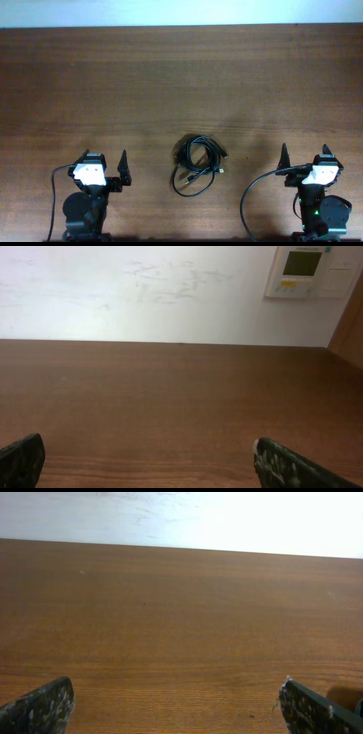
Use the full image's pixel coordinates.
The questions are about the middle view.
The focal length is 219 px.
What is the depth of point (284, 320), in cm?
61.3
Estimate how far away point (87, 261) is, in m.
0.528
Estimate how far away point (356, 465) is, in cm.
29.4
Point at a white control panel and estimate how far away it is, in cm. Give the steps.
Position in the image: (305, 270)
Opposite edges: (271, 270), (325, 272)
Apparent size = √((325 − 271)² + (272 − 270)²) = 54 px
Physical size ≈ 13.7 cm
Depth = focal length × physical size ÷ apparent size = 219 × 13.7 ÷ 54 = 55.6 cm
